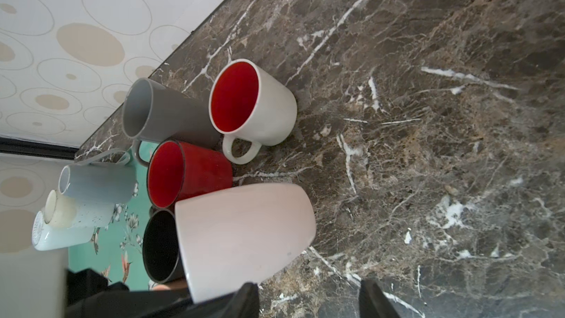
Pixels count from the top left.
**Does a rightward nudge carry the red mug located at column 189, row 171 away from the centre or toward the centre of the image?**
Toward the centre

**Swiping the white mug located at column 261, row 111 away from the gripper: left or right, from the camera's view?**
Left

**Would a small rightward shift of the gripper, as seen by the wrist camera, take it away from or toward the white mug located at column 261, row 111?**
Away from

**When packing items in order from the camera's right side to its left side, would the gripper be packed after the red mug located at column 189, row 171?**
No

